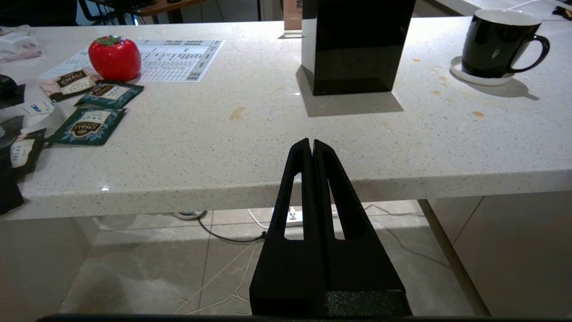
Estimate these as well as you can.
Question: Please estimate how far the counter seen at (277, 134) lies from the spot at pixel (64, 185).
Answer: ~26.9 centimetres

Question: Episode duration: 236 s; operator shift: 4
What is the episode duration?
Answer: The episode duration is 236 s.

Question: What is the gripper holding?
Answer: Nothing

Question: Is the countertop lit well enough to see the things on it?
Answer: Yes, the countertop is brightly lit and the things on it are easy to see.

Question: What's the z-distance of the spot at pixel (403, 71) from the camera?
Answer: ~55.0 centimetres

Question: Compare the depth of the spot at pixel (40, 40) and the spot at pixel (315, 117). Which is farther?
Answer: the spot at pixel (40, 40)

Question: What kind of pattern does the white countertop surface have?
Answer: Small speckles

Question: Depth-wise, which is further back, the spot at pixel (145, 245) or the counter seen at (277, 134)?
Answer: the spot at pixel (145, 245)

